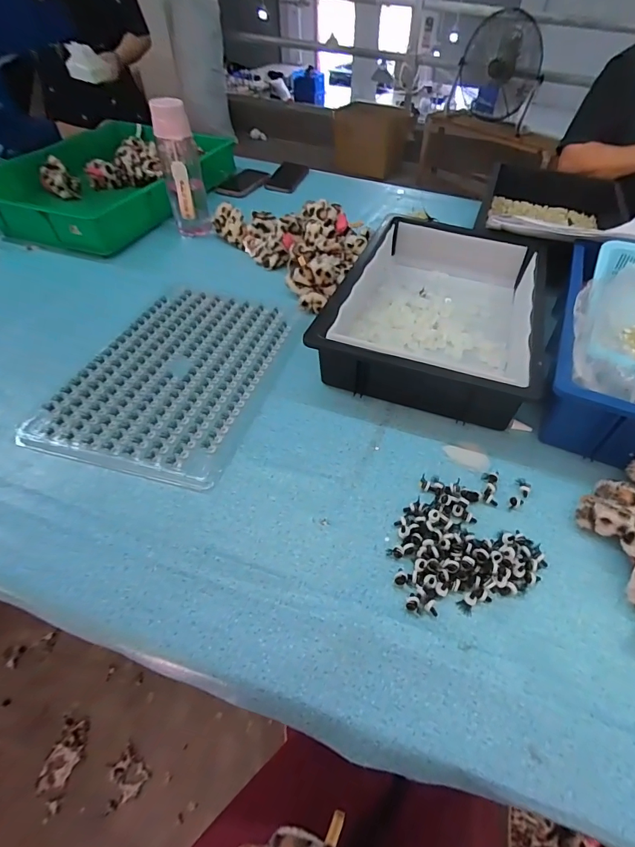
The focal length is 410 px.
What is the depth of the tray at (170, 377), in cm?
61.4
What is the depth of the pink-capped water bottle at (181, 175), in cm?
83.3
